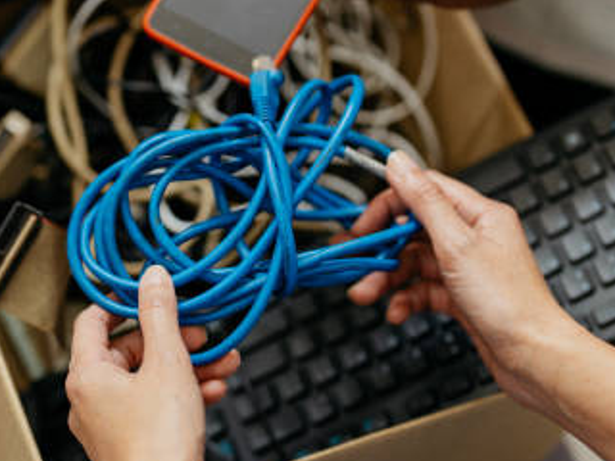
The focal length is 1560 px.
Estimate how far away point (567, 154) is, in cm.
88.4
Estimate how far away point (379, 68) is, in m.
0.95
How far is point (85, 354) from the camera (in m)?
0.75
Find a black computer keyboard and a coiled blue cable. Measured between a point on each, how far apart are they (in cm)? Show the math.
Black computer keyboard: at (375, 371), depth ≈ 87.5 cm
Coiled blue cable: at (237, 212), depth ≈ 81.9 cm
Gap across the image ≈ 11.9 cm
Depth gap = 87.5 - 81.9 = 5.6 cm
Straight-line distance = √(gap across the image² + depth gap²) = √(11.9² + 5.6²) = 13.2 cm
